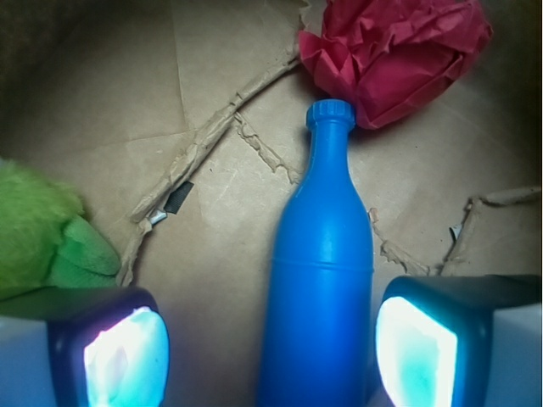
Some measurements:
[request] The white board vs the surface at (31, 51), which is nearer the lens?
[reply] I can't find the white board in this picture.
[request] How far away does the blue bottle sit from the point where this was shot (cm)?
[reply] About 7.9 centimetres.
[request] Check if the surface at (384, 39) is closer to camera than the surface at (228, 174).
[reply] yes
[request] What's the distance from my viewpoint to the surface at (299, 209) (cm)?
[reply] Approximately 8.9 centimetres.
